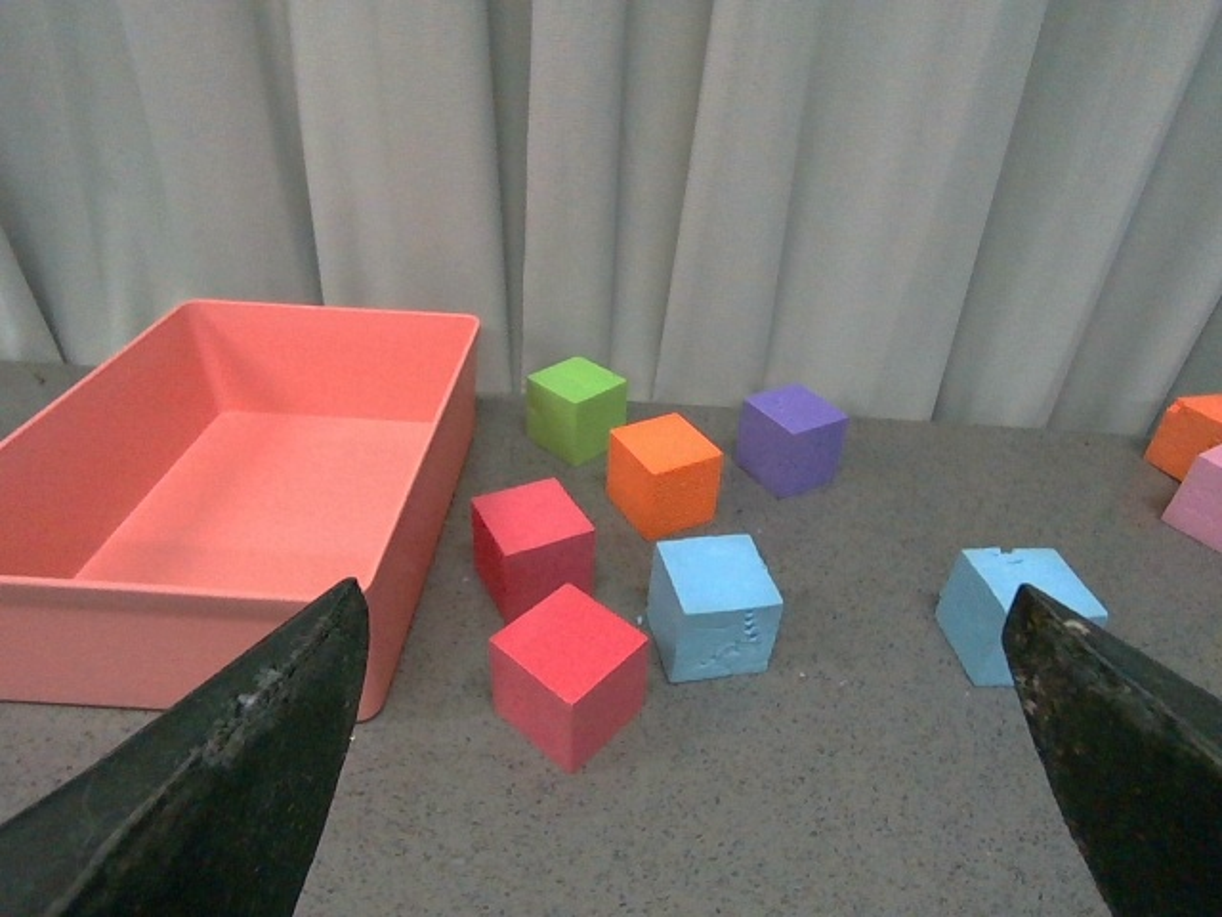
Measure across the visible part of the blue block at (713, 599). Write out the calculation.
Physical size ≈ 8.0 cm
Edges: (707, 538), (722, 674)
Size in pixels = √((722 - 707)² + (674 - 538)²) = 137 px
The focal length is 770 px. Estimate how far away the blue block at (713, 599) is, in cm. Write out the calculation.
Distance from the camera = focal length × physical size / size in pixels = 770 × 8.0 / 137 = 45.0 cm
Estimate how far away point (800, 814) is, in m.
0.380
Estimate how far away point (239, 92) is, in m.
0.591
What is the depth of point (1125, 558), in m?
0.569
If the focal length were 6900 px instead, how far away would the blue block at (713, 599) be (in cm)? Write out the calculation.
Distance from the camera = focal length × physical size / size in pixels = 6900 × 8.0 / 137 = 402.9 cm
